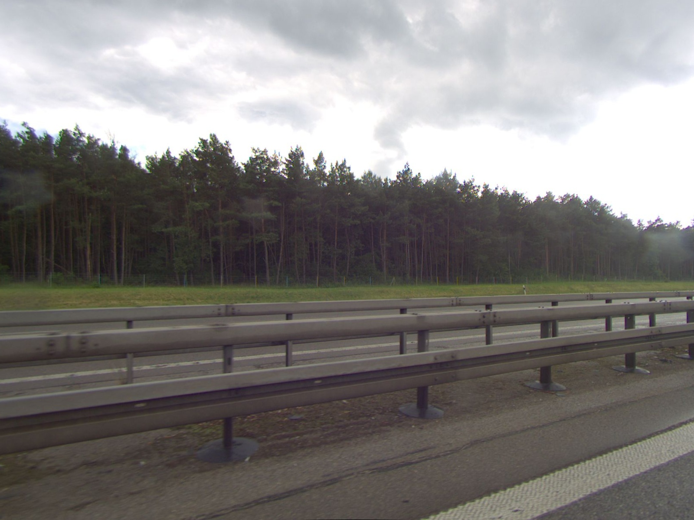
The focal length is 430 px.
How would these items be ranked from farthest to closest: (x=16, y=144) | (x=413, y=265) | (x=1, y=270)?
(x=413, y=265) → (x=1, y=270) → (x=16, y=144)

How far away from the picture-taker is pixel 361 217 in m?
52.2

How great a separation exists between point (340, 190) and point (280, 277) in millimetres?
12426

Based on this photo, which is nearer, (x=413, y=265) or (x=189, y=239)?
(x=189, y=239)

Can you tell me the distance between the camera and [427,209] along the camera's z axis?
5914 centimetres

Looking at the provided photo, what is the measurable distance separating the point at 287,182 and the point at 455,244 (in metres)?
26.7

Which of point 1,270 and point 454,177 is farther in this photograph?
point 454,177

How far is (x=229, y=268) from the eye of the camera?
5014 cm

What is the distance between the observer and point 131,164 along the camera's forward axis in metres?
43.1

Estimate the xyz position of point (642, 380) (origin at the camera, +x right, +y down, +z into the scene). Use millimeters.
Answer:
(3970, 1562, 5649)

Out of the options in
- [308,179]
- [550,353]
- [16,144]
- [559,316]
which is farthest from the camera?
[308,179]

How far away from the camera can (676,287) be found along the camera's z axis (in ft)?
38.0

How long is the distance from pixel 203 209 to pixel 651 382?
45596mm

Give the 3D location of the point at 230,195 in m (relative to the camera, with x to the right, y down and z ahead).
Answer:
(-12.83, -6.86, 47.76)

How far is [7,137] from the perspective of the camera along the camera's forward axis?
122 ft

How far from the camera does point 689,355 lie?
7.02m

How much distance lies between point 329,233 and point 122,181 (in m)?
28.0

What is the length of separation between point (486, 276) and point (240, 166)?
127 ft

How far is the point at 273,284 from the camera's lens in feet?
151

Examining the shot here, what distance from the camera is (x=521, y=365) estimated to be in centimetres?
476

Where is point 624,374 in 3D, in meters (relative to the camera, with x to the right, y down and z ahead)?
(3.93, 1.55, 5.96)

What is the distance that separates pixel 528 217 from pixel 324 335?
2696 inches

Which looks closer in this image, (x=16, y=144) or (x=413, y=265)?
(x=16, y=144)
